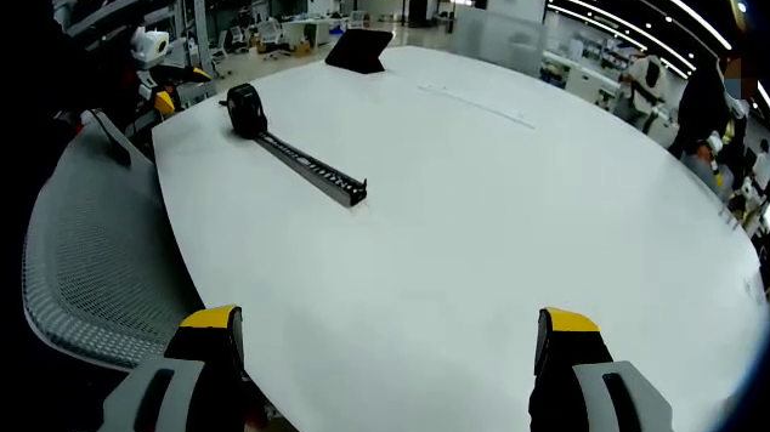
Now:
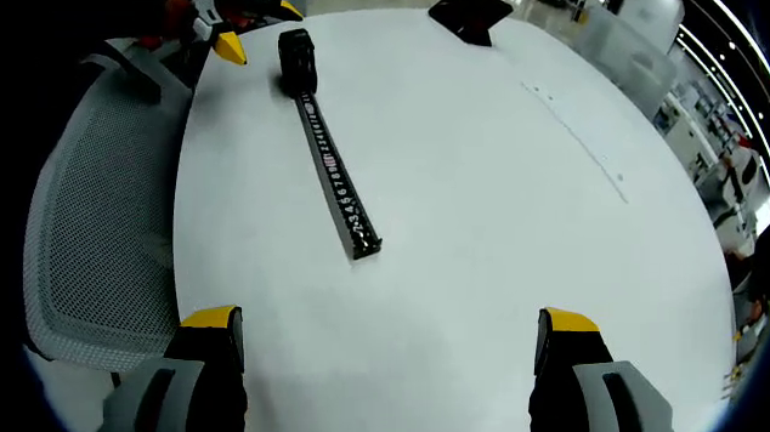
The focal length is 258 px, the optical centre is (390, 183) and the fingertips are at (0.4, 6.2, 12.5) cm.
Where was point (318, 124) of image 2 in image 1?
[281, 145]
